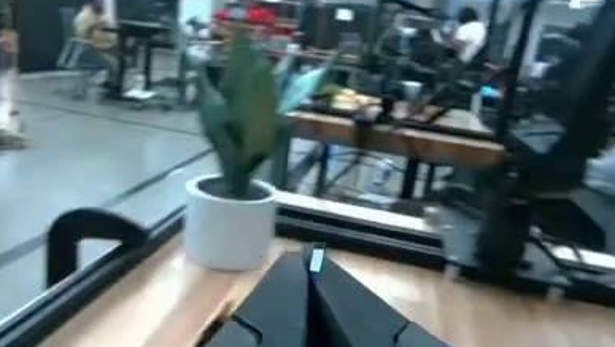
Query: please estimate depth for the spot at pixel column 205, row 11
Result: 433 centimetres
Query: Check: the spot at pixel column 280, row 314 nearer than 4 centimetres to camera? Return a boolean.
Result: False
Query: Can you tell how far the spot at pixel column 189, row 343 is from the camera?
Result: 39 centimetres
